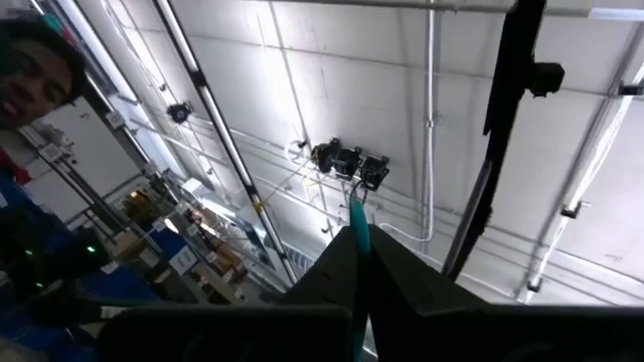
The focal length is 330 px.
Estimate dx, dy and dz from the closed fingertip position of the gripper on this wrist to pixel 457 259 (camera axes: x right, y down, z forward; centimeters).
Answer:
(30.8, 16.4, 66.5)

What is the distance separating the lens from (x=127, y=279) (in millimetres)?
2768

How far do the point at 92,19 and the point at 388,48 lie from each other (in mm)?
3890

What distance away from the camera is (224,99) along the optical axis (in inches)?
144.79

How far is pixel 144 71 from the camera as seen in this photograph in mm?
4084

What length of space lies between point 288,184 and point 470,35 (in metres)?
2.690

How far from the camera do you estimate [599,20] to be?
141.3 cm

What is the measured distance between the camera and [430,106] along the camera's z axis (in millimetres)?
2203

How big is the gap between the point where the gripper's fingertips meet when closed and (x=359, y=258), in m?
0.023

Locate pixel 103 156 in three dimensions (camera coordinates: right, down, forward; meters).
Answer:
(-1.860, -0.226, 2.751)

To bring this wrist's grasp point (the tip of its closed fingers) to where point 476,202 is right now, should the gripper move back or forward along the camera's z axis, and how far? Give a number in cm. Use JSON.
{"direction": "forward", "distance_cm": 65.3}

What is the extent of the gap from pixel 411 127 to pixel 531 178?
0.866 metres

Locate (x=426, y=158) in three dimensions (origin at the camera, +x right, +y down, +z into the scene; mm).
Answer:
(796, -191, 2531)

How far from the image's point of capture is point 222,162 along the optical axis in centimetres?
448.8

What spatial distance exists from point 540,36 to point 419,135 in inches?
39.64

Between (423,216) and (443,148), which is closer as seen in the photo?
(443,148)

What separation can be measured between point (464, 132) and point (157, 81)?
12.068ft

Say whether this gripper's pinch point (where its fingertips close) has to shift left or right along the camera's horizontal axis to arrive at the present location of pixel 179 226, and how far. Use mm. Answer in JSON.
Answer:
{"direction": "left", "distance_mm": 1331}

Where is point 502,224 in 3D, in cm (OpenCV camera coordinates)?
(137.2, 31.9, 249.3)

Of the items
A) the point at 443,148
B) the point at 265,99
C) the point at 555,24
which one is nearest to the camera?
the point at 555,24

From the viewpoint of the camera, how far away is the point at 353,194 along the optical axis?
3219 millimetres

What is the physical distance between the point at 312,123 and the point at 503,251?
1983mm

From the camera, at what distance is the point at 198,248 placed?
316.9cm

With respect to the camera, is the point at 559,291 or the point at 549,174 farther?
the point at 559,291

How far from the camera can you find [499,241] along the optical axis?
103.23 inches

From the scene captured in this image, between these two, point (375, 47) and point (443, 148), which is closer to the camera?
point (375, 47)

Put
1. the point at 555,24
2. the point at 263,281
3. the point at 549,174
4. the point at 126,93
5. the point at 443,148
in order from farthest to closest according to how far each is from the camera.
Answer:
the point at 263,281 > the point at 126,93 > the point at 443,148 > the point at 549,174 > the point at 555,24
